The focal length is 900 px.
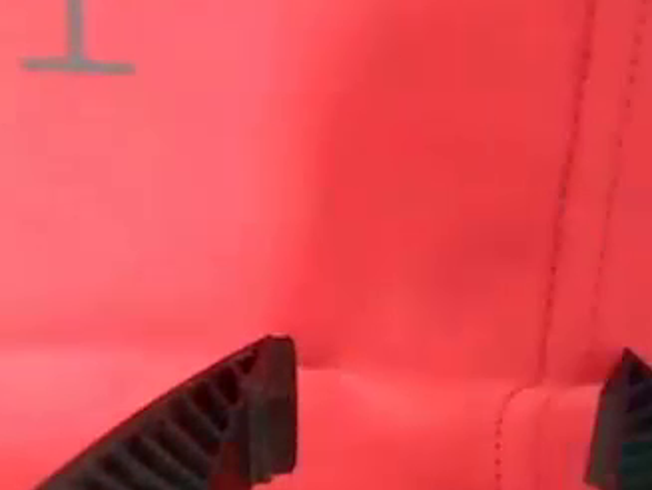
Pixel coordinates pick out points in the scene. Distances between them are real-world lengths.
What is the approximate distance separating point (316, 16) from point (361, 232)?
0.103 ft

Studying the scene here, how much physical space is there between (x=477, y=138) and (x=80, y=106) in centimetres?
5.7

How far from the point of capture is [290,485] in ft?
0.464

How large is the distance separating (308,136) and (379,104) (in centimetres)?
1.1

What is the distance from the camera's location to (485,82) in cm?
12.3

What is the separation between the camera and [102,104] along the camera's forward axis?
12.8 centimetres

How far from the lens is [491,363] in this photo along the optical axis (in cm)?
13.5

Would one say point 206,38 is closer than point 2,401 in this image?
Yes

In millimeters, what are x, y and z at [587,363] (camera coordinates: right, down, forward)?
(39, 18, 132)

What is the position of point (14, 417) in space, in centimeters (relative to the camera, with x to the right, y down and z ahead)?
(-4.9, 2.7, 14.4)

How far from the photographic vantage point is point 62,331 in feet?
0.460

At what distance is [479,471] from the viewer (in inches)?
5.43

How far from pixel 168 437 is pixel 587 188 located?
6.6 centimetres

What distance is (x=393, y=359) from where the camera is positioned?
0.137 m

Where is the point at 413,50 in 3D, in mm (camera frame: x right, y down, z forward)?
(12, -27, 122)

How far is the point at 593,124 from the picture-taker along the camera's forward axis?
0.402 feet

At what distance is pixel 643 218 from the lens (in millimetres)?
126

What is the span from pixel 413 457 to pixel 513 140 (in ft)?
0.167

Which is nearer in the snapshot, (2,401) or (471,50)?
(471,50)

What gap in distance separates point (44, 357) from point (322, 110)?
5.9 cm
